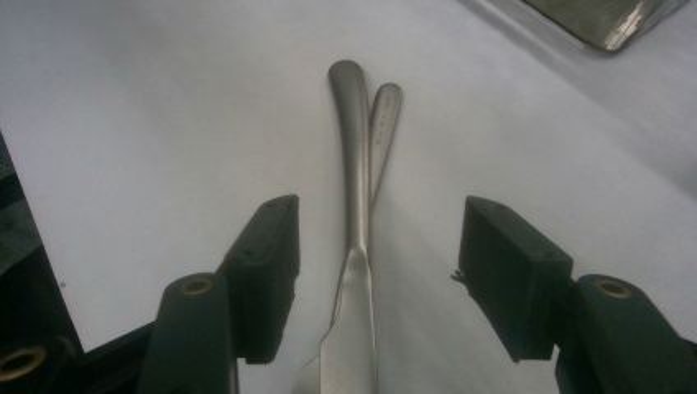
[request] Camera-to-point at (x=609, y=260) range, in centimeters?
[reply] 14.2 cm.
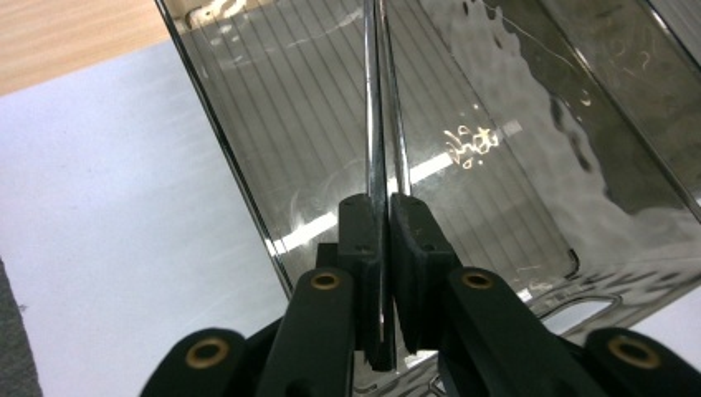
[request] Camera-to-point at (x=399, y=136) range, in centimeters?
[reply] 21.6 cm.
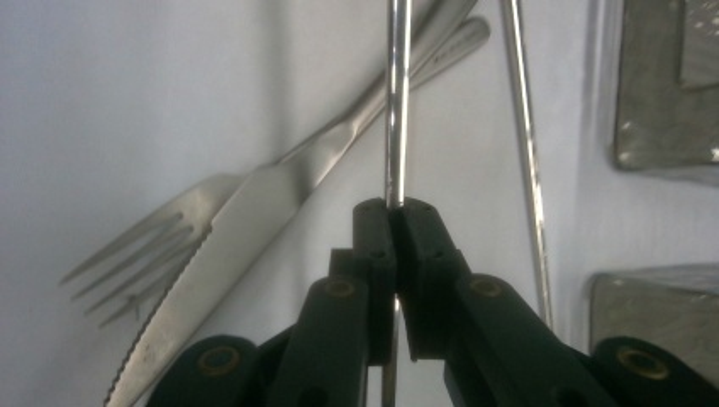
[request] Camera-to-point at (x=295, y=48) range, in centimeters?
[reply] 14.5 cm.
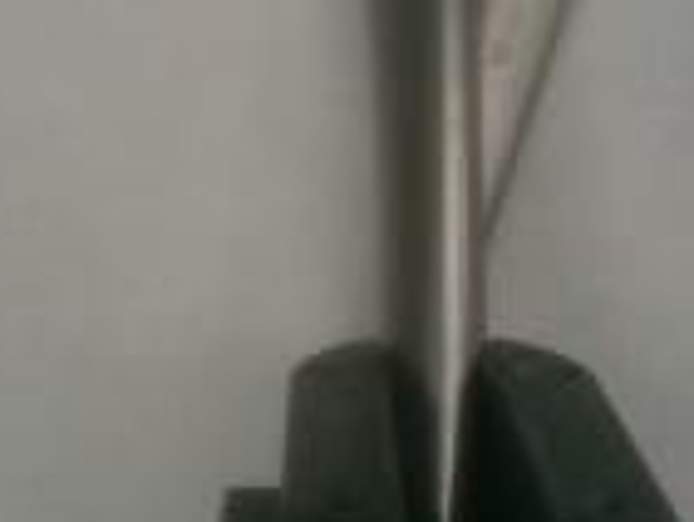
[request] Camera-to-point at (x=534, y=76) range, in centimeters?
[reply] 13.2 cm.
